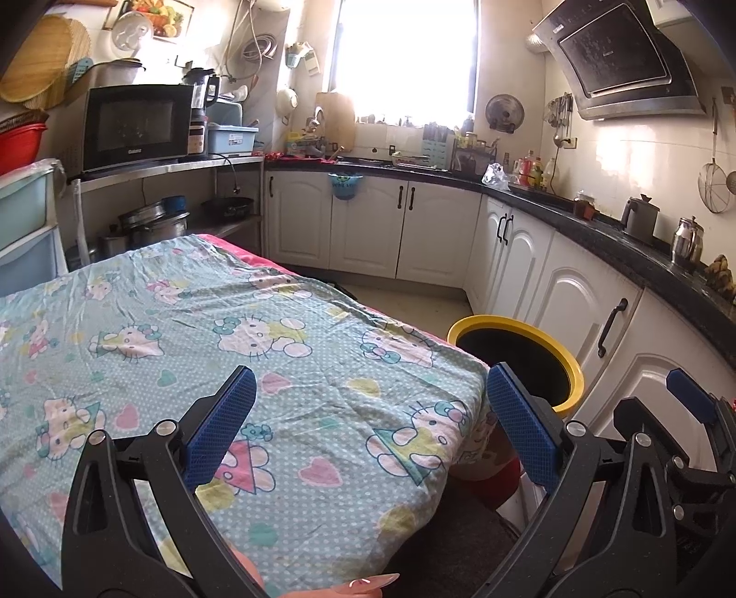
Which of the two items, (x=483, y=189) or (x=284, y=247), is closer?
(x=483, y=189)

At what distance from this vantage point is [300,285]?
468 millimetres

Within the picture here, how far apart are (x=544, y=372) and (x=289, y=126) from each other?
83.31 inches

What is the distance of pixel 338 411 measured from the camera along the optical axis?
0.830 feet

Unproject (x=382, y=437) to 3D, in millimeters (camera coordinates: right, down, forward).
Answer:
(13, 129, 231)

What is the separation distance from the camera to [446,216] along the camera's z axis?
4.827 ft

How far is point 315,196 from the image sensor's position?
151.1 cm

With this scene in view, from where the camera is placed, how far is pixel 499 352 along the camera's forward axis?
1.779 feet

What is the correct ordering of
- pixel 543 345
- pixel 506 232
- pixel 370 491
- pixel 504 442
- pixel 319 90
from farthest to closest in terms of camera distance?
pixel 319 90 > pixel 506 232 > pixel 543 345 > pixel 504 442 > pixel 370 491

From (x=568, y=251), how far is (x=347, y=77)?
1992 mm

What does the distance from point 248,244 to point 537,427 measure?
1796 mm

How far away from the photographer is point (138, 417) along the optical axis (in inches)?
7.36

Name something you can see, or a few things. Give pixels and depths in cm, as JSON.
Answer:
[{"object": "pale blue cartoon-cat cloth", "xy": [193, 331], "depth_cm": 32.3}]

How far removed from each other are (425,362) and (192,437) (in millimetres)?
298

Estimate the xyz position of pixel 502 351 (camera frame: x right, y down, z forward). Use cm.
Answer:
(28.2, 12.3, 54.1)

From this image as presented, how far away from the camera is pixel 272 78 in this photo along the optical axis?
1.424 metres

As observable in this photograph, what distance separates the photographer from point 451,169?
1759 mm

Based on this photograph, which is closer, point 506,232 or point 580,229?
point 580,229
